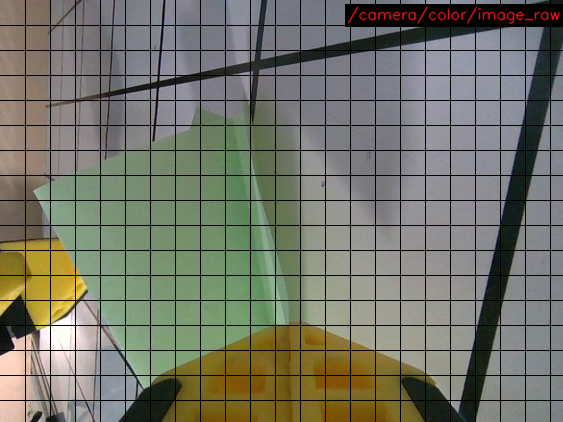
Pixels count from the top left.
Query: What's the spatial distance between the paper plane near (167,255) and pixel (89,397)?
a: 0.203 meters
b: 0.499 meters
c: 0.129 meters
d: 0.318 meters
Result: d: 0.318 meters
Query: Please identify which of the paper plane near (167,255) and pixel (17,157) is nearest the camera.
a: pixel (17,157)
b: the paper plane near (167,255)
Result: b: the paper plane near (167,255)
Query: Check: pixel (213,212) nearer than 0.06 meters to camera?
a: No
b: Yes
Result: a: No
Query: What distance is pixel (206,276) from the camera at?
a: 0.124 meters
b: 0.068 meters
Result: a: 0.124 meters
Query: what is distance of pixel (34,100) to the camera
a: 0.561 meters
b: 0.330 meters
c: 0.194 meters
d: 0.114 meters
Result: a: 0.561 meters
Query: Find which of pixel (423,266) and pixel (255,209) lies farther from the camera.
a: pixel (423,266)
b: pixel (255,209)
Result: b: pixel (255,209)
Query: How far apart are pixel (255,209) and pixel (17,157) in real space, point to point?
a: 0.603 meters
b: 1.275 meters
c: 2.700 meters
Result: a: 0.603 meters
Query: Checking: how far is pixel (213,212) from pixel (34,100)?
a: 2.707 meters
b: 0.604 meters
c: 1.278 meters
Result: b: 0.604 meters
